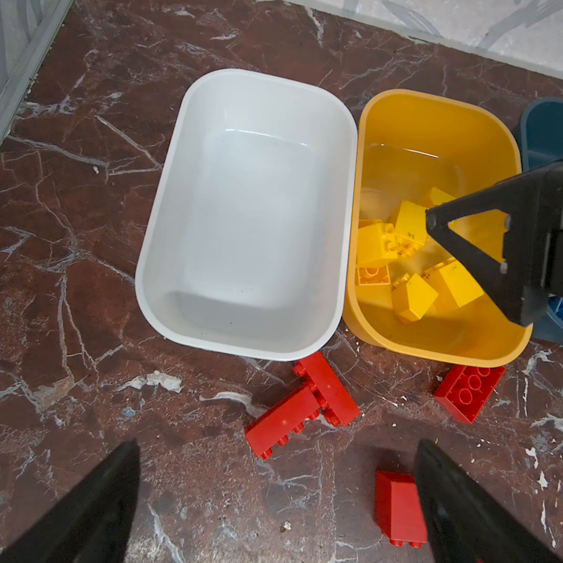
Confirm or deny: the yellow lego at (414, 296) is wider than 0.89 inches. yes
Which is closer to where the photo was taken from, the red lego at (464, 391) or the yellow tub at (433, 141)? the red lego
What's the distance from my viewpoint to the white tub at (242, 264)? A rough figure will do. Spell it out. thirteen inches
